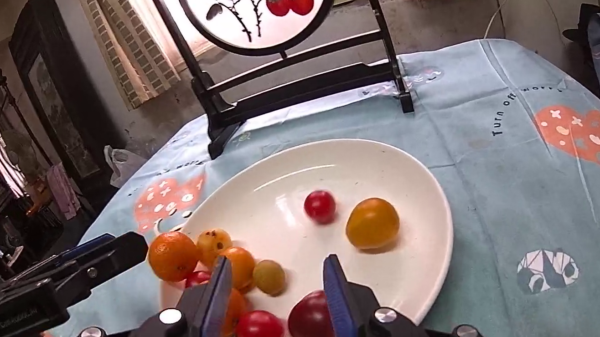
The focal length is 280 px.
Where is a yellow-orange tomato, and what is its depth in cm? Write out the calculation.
Position in the image: (373, 226)
Opposite edges: (372, 197), (372, 248)
Span in pixels = 248 - 197 = 51 px
Real span ≈ 3.8 cm
Depth = focal length · real span / span in pixels = 280 · 3.8 / 51 = 20.9 cm
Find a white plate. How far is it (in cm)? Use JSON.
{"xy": [259, 206], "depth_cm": 31.3}
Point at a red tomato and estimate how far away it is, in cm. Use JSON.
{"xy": [261, 331], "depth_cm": 16.6}
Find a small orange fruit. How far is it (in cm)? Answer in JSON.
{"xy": [173, 257], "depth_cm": 22.1}
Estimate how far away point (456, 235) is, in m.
0.182
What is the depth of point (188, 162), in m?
0.534
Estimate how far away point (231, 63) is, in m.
1.099
